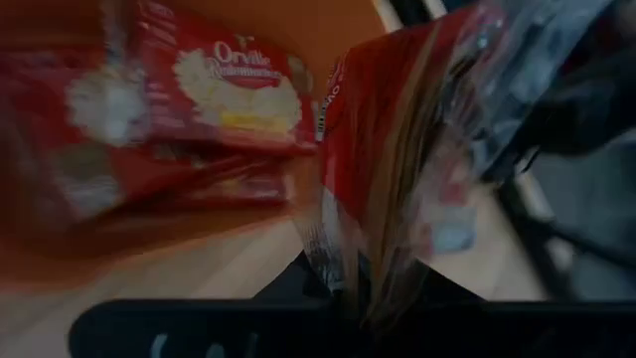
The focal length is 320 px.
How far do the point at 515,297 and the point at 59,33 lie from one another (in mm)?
665

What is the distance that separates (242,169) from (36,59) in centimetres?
13.4

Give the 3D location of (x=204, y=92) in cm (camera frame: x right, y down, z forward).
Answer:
(-8.1, -6.2, 22.3)

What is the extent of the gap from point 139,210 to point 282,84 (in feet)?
0.489

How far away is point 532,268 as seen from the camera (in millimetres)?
606

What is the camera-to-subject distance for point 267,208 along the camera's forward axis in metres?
0.268

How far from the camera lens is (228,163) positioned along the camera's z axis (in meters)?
0.232

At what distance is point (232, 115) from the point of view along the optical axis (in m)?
0.234

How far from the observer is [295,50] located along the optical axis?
0.302 m

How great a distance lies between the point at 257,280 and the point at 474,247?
371mm

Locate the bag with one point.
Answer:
[350, 261]

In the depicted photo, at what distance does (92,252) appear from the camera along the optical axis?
0.194m

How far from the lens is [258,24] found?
27.9cm

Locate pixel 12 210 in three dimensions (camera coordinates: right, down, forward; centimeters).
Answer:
(-16.7, 1.5, 17.3)

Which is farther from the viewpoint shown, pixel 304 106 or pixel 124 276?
pixel 304 106

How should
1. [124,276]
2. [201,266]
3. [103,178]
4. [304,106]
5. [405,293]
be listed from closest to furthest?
[405,293]
[103,178]
[124,276]
[201,266]
[304,106]

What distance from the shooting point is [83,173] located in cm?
17.5

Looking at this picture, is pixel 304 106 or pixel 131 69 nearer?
pixel 131 69
